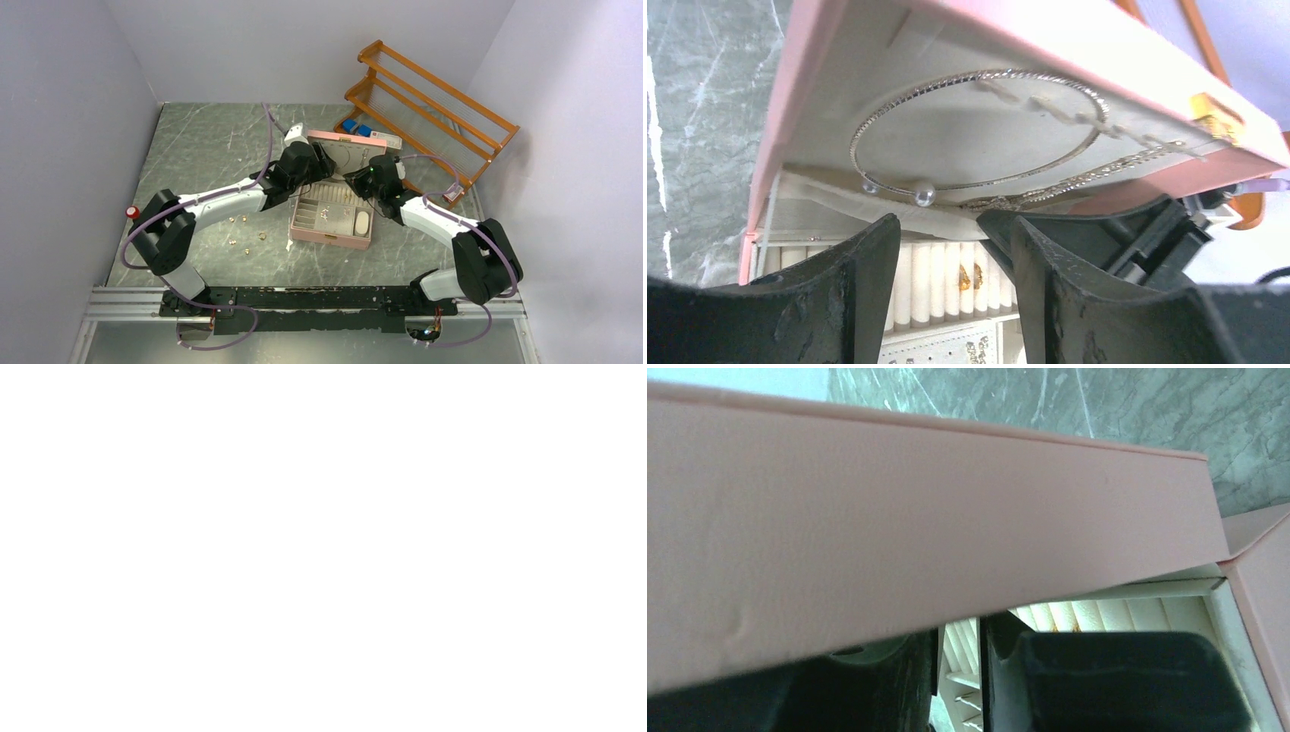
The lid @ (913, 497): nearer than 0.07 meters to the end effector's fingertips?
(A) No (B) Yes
A
